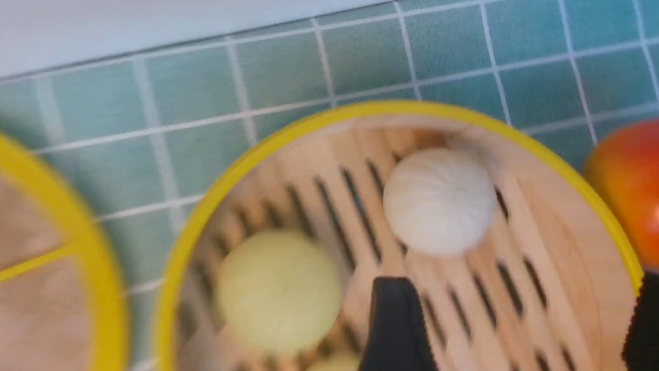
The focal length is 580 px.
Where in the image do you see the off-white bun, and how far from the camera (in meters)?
(438, 201), 0.254 meters

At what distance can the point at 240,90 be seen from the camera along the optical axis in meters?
0.30

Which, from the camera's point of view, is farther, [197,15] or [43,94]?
[43,94]

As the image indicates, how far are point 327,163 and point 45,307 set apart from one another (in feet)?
0.47

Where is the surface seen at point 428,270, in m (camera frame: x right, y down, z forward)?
(0.048, 0.042, 0.287)

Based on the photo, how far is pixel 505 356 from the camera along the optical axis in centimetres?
29.2

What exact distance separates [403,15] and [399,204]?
4.52 inches

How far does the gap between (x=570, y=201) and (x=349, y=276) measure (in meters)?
0.11

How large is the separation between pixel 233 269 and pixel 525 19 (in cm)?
21.6

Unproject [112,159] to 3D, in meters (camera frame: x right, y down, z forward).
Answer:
(-0.108, -0.013, 0.284)

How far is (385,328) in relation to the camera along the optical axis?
9.6 cm

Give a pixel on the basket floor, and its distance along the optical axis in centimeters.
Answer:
(531, 316), 29.5 centimeters

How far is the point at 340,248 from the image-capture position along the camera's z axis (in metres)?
0.28

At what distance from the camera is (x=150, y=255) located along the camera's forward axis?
0.934 feet

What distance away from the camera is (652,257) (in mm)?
271

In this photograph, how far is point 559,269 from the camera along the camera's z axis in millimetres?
295

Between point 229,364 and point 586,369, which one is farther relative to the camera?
point 586,369

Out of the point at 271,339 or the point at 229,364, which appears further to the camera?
the point at 229,364

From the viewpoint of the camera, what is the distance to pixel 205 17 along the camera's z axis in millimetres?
263
